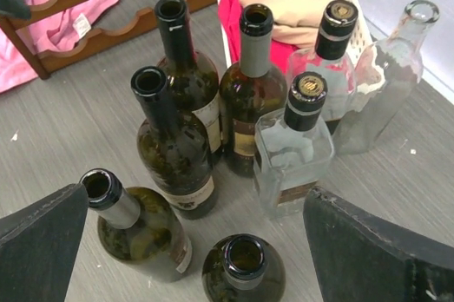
Q: Swinging the camera left or right would put the wine bottle located at (143, 239) farther from the centre of view. Which is it?
A: Right.
Q: A robot must accept the correct claim about distance to the camera. Which does it accept: the green labelled bottle located at (243, 272) is nearer or the wine bottle located at (143, 239) is nearer?
A: The green labelled bottle is nearer.
Q: If the green labelled bottle located at (243, 272) shifted slightly right in the frame, would the horizontal distance between the green labelled bottle located at (243, 272) and the wine bottle located at (143, 239) shrink?
A: No.
Q: Suppose the green labelled bottle located at (243, 272) and the wine bottle located at (143, 239) were aligned directly in front of the lens, one behind the other. Which would hide the other, the wine bottle located at (143, 239) or the green labelled bottle located at (243, 272)?
A: The green labelled bottle.
